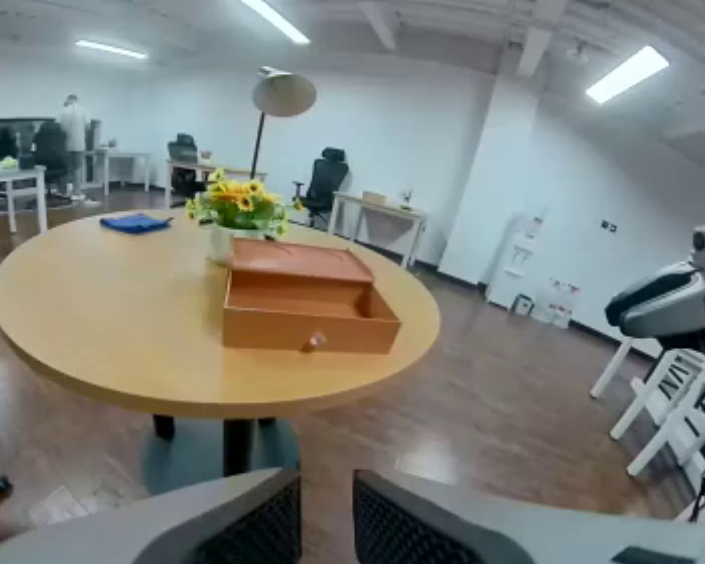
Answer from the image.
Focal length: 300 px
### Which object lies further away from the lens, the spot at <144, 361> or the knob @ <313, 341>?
The knob @ <313, 341>.

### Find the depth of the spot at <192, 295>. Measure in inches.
17.6 in.

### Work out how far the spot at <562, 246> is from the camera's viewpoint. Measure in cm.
323.7 cm.

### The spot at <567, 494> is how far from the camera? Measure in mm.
1037 mm.

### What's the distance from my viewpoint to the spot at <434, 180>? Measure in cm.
359.1 cm.

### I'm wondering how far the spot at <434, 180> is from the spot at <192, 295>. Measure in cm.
360.5 cm.

